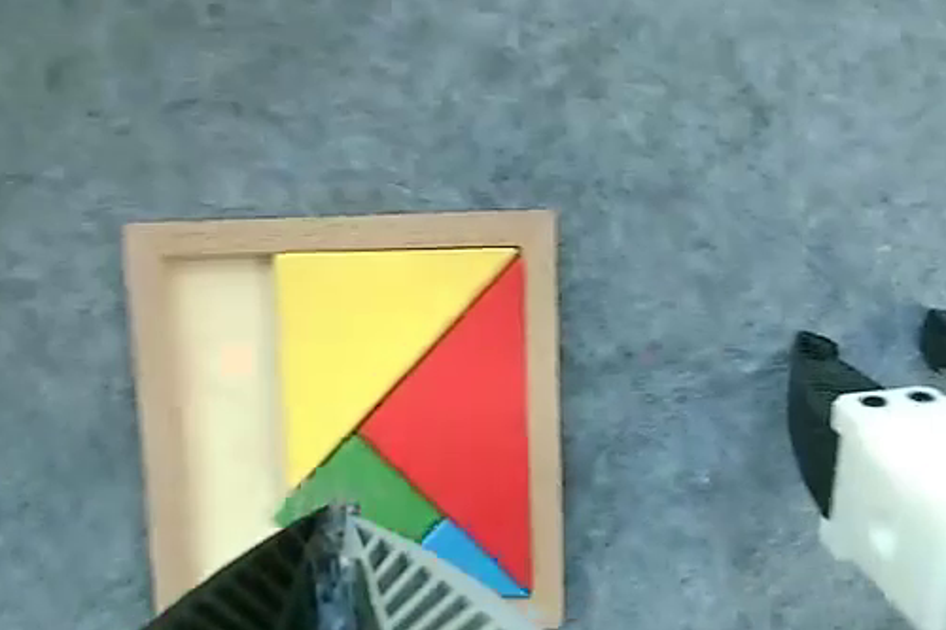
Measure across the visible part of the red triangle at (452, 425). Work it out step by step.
Physical size ≈ 4.7 cm
Endpoints: (362, 428), (524, 423)
Size in pixels = √((524 − 362)² + (428 − 423)²) = 162 px
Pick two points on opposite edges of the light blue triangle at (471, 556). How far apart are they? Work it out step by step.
Physical size ≈ 3.4 cm
Endpoints: (432, 530), (526, 593)
Size in pixels = √((526 − 432)² + (593 − 530)²) = 113 px
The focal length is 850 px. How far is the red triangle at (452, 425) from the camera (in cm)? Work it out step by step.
Depth = focal length × physical size ÷ size in pixels = 850 × 4.7 ÷ 162 = 24.7 cm
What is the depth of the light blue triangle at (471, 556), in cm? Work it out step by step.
Depth = focal length × physical size ÷ size in pixels = 850 × 3.4 ÷ 113 = 25.6 cm
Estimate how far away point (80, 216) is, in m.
0.25
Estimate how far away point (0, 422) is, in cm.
25.7
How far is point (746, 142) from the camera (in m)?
0.24
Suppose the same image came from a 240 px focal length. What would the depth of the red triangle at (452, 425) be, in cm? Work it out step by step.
Depth = focal length × physical size ÷ size in pixels = 240 × 4.7 ÷ 162 = 7.0 cm
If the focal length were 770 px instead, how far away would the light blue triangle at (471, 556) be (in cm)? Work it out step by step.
Depth = focal length × physical size ÷ size in pixels = 770 × 3.4 ÷ 113 = 23.2 cm
